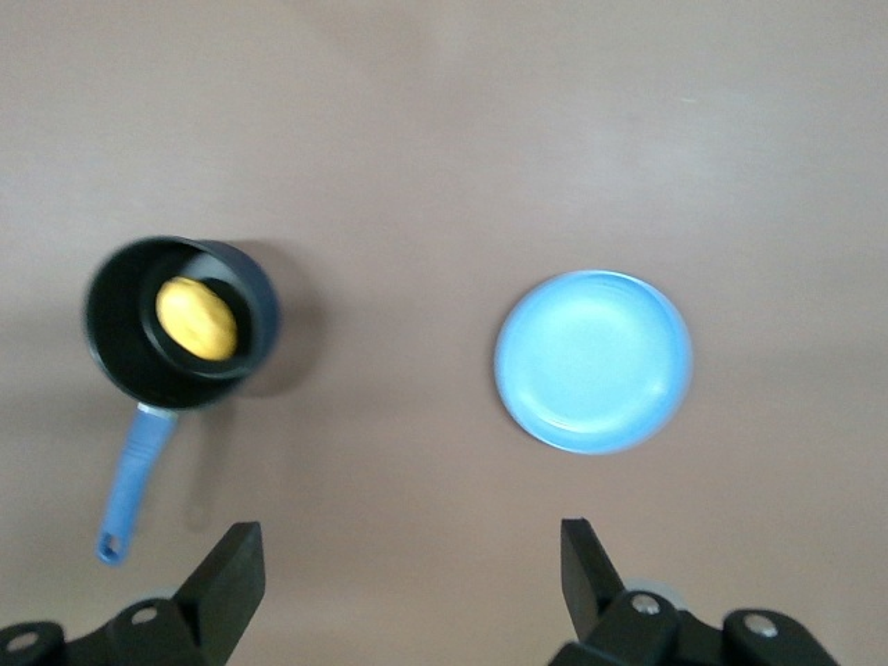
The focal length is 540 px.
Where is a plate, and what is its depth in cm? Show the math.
Pixel: (593, 364)
Opposite edges: (494, 362), (691, 362)
Apparent size = 691 - 494 = 197 px
Real size ≈ 20.7 cm
Distance from the camera = focal length * real size / apparent size = 540 * 20.7 / 197 = 56.7 cm
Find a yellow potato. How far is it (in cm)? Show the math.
Pixel: (196, 318)
Opposite edges: (160, 291), (235, 347)
Apparent size = sqrt((235 - 160)^2 + (347 - 291)^2) = 94 px
Real size ≈ 9.1 cm
Distance from the camera = focal length * real size / apparent size = 540 * 9.1 / 94 = 52.3 cm
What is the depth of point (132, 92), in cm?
54.0
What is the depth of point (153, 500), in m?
0.636
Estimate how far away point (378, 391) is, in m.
0.598
